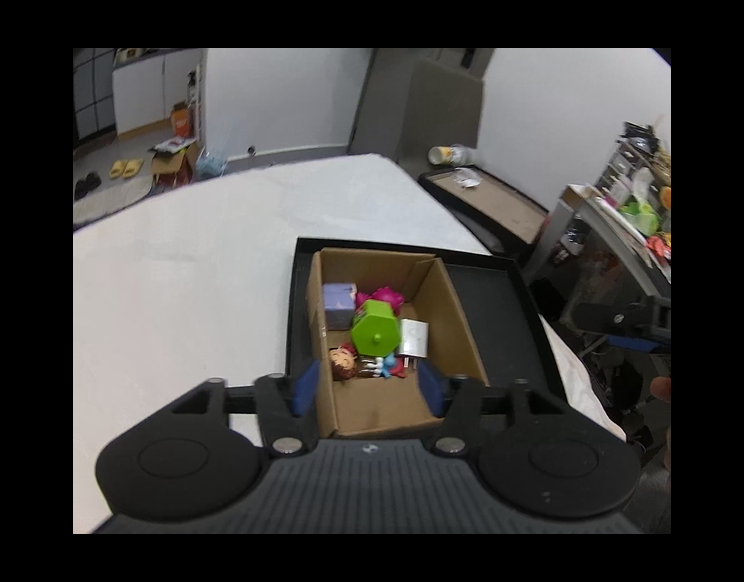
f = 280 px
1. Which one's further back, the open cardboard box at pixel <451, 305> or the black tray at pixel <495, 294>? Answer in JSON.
{"answer": "black tray"}
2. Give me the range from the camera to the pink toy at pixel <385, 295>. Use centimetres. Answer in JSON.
{"answer_cm": 33.4}
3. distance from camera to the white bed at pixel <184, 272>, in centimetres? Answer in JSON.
{"answer_cm": 33.9}
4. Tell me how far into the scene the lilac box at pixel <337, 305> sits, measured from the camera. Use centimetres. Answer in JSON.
{"answer_cm": 30.0}
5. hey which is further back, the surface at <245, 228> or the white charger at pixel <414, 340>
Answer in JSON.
{"answer": "surface at <245, 228>"}
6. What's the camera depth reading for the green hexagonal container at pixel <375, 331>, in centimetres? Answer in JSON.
{"answer_cm": 28.4}
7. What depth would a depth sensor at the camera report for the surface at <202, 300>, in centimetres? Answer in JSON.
{"answer_cm": 32.1}
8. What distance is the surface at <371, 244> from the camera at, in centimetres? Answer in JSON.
{"answer_cm": 40.8}
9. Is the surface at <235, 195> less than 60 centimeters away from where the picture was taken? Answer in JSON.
{"answer": true}
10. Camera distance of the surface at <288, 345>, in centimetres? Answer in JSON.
{"answer_cm": 28.3}
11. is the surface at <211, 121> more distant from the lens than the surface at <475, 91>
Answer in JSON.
{"answer": true}
